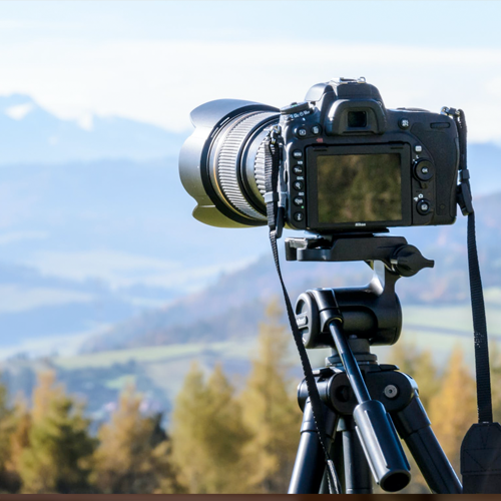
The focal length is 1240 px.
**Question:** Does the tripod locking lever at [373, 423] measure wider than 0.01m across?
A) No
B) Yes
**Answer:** B

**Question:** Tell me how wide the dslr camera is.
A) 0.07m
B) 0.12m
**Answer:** B

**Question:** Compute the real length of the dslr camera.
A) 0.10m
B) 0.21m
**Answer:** B

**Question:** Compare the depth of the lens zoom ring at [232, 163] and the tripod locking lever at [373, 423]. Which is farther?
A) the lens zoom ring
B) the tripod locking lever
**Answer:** A

